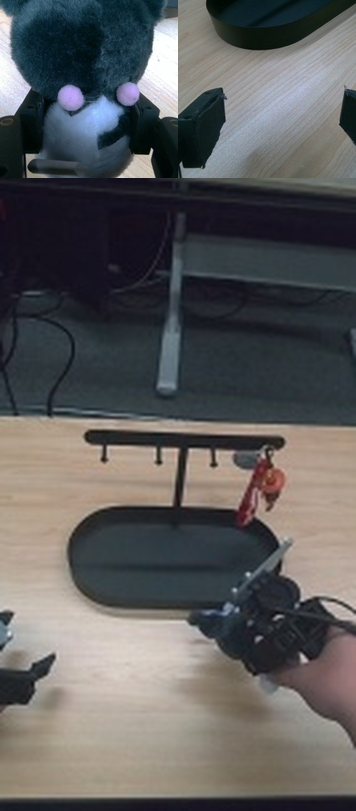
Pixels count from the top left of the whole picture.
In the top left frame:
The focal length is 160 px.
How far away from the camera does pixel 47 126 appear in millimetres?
81

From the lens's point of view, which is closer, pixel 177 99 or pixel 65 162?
pixel 65 162

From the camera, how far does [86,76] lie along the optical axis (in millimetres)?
75

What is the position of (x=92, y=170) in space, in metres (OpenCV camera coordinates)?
(0.001, 0.038, 0.076)

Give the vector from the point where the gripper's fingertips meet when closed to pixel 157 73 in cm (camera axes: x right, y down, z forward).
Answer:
(7.8, -2.3, 6.9)

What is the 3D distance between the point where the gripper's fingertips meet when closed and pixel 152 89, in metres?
0.102

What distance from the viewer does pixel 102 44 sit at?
0.232ft

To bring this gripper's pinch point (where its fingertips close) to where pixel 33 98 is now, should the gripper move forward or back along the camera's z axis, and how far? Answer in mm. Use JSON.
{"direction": "back", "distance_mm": 29}

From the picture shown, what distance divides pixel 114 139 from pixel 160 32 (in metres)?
0.141

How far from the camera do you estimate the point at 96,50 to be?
0.071 metres

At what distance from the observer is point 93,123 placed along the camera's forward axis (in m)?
0.077

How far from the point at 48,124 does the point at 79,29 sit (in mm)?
49

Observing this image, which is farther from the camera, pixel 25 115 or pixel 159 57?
pixel 159 57

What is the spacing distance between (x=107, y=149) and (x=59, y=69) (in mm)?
44

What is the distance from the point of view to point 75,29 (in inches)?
2.65

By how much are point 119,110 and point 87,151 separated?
2.6cm

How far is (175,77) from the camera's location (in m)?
0.185

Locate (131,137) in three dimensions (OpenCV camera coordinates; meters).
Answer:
(0.022, 0.025, 0.087)

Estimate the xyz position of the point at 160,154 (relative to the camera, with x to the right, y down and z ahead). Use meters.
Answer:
(0.030, 0.028, 0.073)

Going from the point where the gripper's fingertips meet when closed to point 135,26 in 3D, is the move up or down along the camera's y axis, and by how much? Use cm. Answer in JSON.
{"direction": "up", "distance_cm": 3.4}

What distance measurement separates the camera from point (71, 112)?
78 mm

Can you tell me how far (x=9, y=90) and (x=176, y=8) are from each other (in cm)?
17.3

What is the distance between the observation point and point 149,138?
0.274 feet

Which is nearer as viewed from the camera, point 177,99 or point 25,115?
point 25,115
